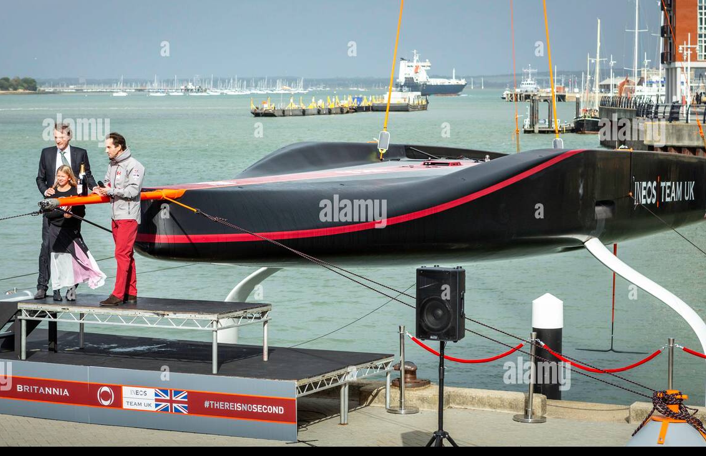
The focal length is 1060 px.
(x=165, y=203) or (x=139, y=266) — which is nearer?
(x=165, y=203)

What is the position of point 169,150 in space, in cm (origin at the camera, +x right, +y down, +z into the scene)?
(-1314, -555, 7626)

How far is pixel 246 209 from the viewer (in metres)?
8.92

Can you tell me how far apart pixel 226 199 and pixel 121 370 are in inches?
67.4

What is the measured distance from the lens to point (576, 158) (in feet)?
29.3

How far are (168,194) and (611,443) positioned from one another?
4.06 metres

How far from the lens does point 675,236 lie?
32.4m

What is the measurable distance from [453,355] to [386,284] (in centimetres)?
814

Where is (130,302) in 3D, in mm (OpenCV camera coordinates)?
(-1760, 586, 8368)

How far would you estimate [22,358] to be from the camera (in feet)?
28.1

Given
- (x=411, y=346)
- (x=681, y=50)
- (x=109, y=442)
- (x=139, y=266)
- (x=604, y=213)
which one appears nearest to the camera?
(x=109, y=442)

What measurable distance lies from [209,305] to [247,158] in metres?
59.1

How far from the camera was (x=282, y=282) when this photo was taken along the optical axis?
24.2 metres

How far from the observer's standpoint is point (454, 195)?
8.75m

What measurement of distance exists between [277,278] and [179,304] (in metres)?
16.8

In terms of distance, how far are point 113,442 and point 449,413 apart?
2.84 metres

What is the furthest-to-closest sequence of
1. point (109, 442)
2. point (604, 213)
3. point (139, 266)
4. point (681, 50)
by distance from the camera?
point (681, 50), point (139, 266), point (604, 213), point (109, 442)

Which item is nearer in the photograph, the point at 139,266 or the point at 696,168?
the point at 696,168

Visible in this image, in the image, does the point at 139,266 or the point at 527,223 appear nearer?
the point at 527,223

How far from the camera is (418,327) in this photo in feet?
23.6

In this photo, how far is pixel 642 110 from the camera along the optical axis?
53733mm

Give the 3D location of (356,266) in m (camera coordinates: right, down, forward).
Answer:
(0.03, 0.33, 9.25)
